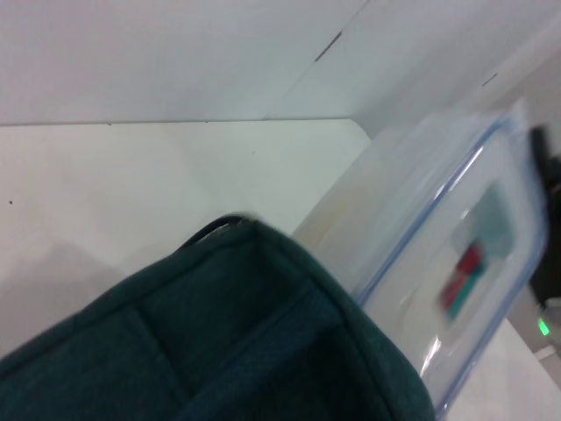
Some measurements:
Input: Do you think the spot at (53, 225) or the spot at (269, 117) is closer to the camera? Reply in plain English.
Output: Should be the spot at (53, 225).
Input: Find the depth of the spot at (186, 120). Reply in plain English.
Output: The camera is 569 mm from the spot at (186, 120).
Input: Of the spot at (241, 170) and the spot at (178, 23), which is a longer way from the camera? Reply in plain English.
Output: The spot at (241, 170) lies farther out.
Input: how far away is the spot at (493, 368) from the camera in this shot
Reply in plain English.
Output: The camera is 715 mm from the spot at (493, 368).
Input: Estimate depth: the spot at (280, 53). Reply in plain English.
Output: Its depth is about 558 mm.
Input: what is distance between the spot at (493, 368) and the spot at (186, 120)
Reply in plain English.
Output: Roughly 511 mm.
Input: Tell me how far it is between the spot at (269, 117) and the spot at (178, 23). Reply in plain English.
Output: Best guess: 273 mm.
